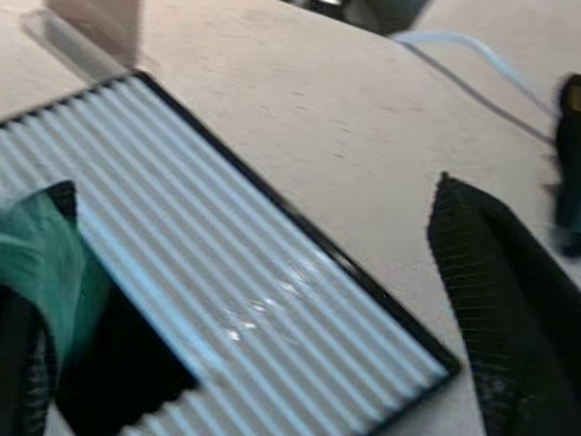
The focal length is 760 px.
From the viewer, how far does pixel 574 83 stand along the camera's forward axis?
1.514 feet

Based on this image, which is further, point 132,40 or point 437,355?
point 132,40

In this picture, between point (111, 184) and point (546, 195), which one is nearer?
point (111, 184)

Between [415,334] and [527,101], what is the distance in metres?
0.375

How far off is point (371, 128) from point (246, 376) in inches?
12.98

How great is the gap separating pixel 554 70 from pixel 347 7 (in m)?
1.175

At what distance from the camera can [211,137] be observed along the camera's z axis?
222 millimetres

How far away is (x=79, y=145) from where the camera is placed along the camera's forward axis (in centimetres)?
21.2

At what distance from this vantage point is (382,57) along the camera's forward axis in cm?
53.6

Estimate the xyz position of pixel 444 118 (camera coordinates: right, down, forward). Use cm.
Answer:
(9.5, -6.3, 50.1)

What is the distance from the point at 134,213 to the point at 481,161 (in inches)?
12.66

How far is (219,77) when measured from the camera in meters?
0.491

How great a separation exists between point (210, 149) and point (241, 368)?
0.072 metres

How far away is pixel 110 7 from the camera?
454 millimetres

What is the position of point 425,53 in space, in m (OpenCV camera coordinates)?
(0.092, -0.115, 0.550)

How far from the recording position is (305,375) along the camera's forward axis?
0.564 ft

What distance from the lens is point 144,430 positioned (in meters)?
0.155

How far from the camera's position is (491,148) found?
48.8 cm

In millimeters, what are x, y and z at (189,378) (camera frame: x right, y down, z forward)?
(-23, 36, 167)
